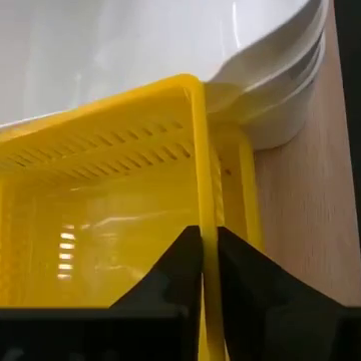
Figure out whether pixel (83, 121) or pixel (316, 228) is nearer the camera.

Pixel (83, 121), it seems.

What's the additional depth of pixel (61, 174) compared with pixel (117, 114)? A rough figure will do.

Something like 0.05m.

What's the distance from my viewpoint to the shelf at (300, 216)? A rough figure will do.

It's roughly 0.20m from the lens.

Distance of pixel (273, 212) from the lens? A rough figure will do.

Maybe 0.21m.

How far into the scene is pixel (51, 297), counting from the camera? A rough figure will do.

Looks like 0.19m.

